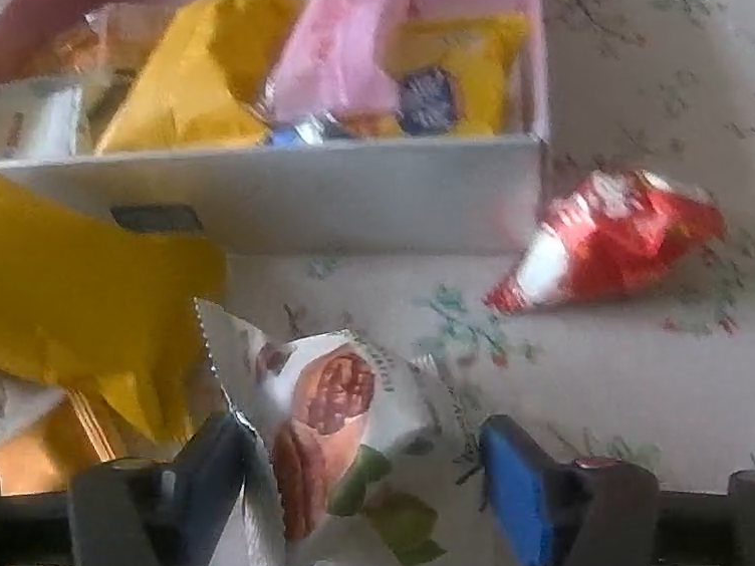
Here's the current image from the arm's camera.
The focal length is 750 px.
The big yellow bag @ (12, 275) sits 18.6 centimetres from the camera.
Between the red packet @ (616, 237) and the white nut packet @ (344, 448), the one that lies farther from the camera is the red packet.
In reality, the red packet @ (616, 237) is 3.5 centimetres wide.
